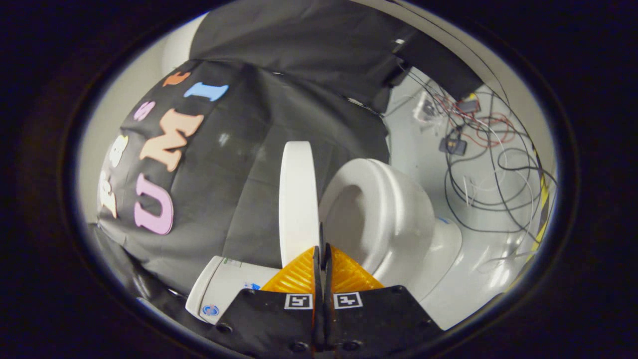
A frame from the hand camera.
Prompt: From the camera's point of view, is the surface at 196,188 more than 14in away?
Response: yes

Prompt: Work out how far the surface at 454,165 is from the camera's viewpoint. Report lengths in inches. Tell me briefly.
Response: Roughly 14.6in.

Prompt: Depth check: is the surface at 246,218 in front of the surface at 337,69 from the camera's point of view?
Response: yes

